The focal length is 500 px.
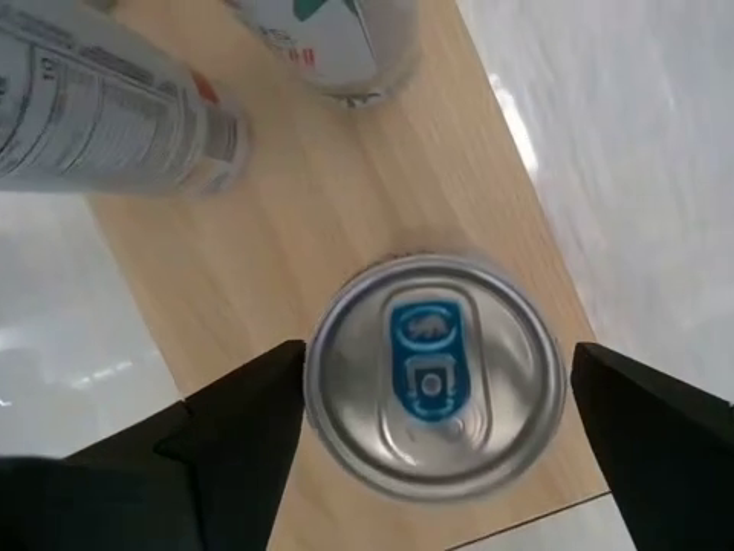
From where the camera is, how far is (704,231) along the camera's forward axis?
25.2 centimetres

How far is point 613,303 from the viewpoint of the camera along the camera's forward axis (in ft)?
0.860

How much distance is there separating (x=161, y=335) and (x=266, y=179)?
0.307 feet

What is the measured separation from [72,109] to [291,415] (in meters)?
0.091

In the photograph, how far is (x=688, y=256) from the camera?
254 millimetres

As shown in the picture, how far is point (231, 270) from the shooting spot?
24.1 centimetres

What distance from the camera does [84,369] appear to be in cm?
30.7

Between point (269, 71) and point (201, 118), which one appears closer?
point (201, 118)

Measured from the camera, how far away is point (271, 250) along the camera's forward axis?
0.237 m

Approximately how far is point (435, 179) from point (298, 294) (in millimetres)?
83

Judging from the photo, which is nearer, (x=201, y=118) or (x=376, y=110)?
(x=201, y=118)

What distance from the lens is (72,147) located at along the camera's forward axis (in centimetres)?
12.9

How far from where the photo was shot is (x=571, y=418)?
0.748ft

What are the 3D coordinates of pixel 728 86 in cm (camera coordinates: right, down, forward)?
(18.7, -9.8, 24.3)

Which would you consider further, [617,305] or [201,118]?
[617,305]

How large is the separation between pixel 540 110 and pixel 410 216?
0.098m

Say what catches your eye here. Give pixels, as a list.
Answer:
- upright can (433, 375)

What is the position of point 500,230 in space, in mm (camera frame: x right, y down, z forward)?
(61, -20, 222)
